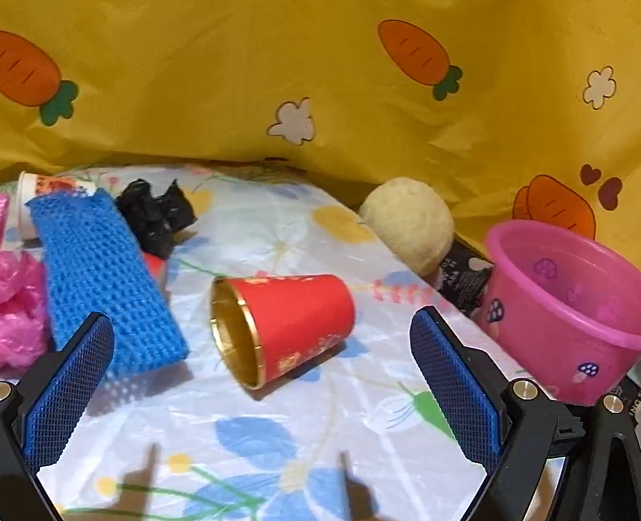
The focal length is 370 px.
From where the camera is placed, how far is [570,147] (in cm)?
44.8

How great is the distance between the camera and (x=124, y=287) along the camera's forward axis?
0.201m

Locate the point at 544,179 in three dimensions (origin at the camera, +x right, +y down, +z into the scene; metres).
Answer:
(0.358, -0.112, 0.493)

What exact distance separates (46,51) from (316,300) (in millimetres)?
423

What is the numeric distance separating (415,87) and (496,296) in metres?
0.367

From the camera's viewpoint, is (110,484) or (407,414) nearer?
(110,484)

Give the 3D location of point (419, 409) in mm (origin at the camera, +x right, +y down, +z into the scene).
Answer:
(73, 107, 242)

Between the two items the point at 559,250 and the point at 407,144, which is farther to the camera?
the point at 407,144

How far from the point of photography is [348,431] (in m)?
0.219

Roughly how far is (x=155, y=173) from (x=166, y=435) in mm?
337

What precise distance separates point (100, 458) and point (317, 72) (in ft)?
1.446

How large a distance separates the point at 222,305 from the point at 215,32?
0.881ft

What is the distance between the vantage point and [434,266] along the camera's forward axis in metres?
0.510

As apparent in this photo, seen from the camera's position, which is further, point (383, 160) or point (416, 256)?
point (383, 160)

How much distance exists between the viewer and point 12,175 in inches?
13.15

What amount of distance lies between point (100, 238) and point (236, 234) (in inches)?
6.43

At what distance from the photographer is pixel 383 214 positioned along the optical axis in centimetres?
48.8

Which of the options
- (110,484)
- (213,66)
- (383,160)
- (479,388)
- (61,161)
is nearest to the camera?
(479,388)

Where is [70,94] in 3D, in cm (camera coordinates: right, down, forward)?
(-30.3, -19.9, 34.1)

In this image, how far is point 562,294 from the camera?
1.374 ft

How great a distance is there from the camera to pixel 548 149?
486 mm

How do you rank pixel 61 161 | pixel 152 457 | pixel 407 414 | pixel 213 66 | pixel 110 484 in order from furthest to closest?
1. pixel 61 161
2. pixel 213 66
3. pixel 407 414
4. pixel 152 457
5. pixel 110 484

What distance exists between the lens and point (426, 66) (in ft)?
1.664
